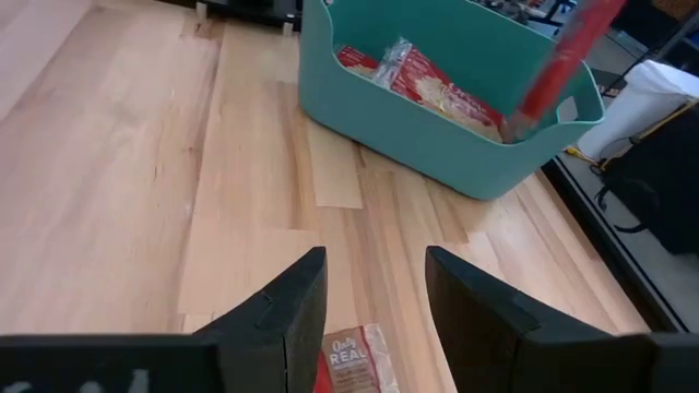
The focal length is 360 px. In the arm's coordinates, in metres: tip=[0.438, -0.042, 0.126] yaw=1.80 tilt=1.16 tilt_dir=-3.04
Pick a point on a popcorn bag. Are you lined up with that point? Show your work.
Popcorn bag: at (355, 369)
Going straight down, the gripper lands at: (299, 388)
Error right in the picture ≈ 0.032 m
Error up in the picture ≈ 0.012 m
Picture right, in the arm's axes = (cos(yaw), sin(yaw)) = (cos(1.80), sin(1.80)) = (-0.227, 0.974)
Picture up, in the arm's axes = (-sin(yaw), cos(yaw)) = (-0.974, -0.227)
Move = error right · picture right + error up · picture up = 0.032 · (-0.227, 0.974) + 0.012 · (-0.974, -0.227) = (-0.019, 0.028) m
Target = tip + move = (0.438, -0.042) + (-0.019, 0.028) = (0.419, -0.014) m
Length of the move = √((-0.019)² + 0.028²) = 0.034 m
Lined up (within 0.02 m)? 0.034 ≥ 0.02, so no
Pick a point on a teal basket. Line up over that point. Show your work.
Teal basket: at (488, 52)
Going straight down, the gripper lands at: (299, 388)
Error right in the picture ≈ 0.170 m
Error up in the picture ≈ 0.343 m
Picture right, in the arm's axes = (cos(yaw), sin(yaw)) = (cos(1.80), sin(1.80)) = (-0.227, 0.974)
Picture up, in the arm's axes = (-sin(yaw), cos(yaw)) = (-0.974, -0.227)
Move = error right · picture right + error up · picture up = 0.170 · (-0.227, 0.974) + 0.343 · (-0.974, -0.227) = (-0.373, 0.088) m
Target = tip + move = (0.438, -0.042) + (-0.373, 0.088) = (0.065, 0.046) m
Length of the move = √((-0.373)² + 0.088²) = 0.383 m
Lined up before moving (within 0.02 m)? 0.383 ≥ 0.02, so no
